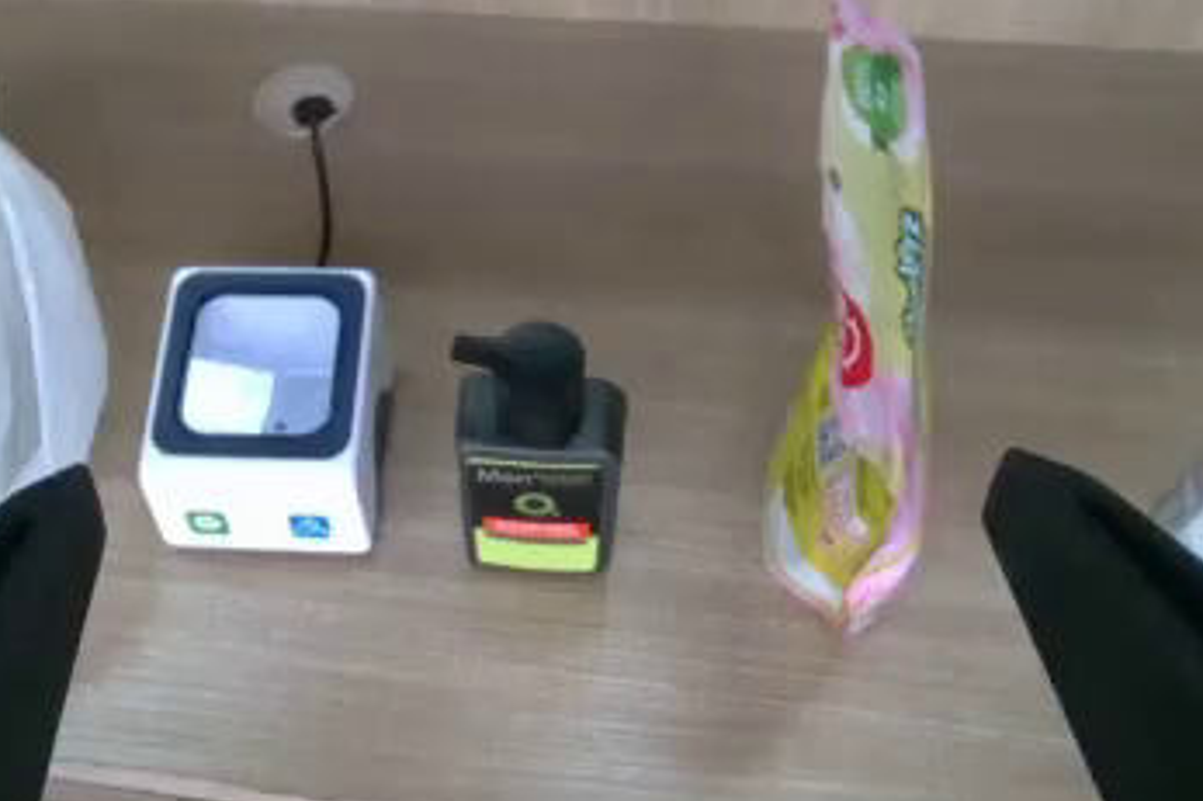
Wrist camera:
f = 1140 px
Width-wise, the dark bottle comes in at 0.06 m.
The white barcode scanner box near (265, 414) and the dark bottle near (535, 407) sit about 0.13 m from each other.
Relative to the camera, the white barcode scanner box sits at a depth of 0.48 m.
